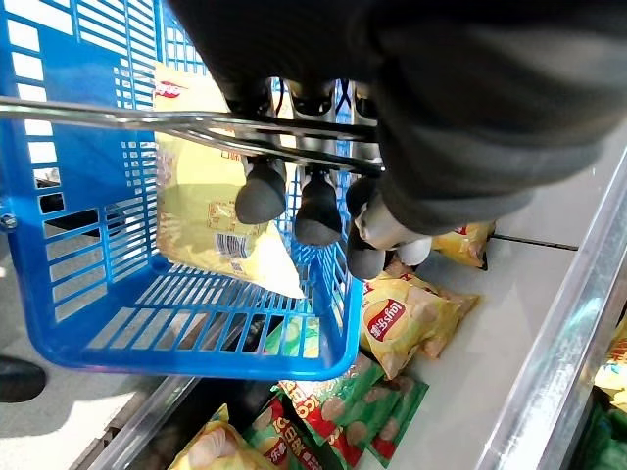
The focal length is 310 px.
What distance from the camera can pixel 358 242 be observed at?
127 mm

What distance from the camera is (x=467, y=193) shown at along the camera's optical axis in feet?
0.21

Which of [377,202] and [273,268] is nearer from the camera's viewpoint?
[377,202]

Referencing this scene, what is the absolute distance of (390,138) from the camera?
0.218 feet

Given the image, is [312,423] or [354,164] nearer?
[354,164]

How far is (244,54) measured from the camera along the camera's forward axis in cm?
7.1

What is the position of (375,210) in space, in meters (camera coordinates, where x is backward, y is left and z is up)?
(-0.100, -0.018, 0.014)

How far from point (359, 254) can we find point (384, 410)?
51.2cm

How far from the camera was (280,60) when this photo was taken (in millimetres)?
71

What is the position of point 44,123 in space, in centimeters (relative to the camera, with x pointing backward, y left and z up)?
(-19.4, 17.7, 8.3)

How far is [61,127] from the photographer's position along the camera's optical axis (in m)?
0.21

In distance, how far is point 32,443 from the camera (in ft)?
1.81

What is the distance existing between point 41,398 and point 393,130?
0.78 metres

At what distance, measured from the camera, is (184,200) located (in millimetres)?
258

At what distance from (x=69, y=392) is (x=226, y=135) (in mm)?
706

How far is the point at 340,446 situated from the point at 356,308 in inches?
15.84

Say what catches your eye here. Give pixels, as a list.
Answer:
- silver wire handle (147, 122)

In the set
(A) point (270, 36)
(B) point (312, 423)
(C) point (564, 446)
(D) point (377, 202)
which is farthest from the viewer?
(B) point (312, 423)
